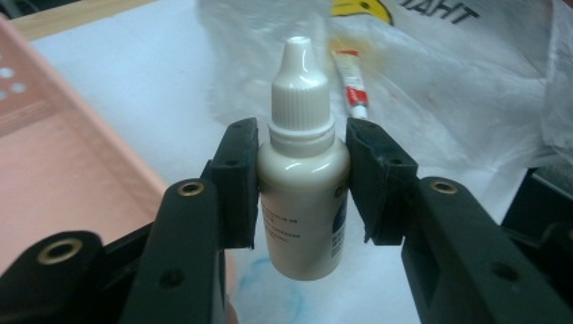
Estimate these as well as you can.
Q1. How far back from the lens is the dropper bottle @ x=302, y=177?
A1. 0.095m

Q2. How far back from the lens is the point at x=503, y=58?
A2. 0.409m

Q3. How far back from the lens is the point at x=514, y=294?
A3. 0.047m

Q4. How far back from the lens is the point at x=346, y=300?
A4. 0.207m

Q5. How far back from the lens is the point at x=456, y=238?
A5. 0.059m

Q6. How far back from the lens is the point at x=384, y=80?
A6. 0.353m

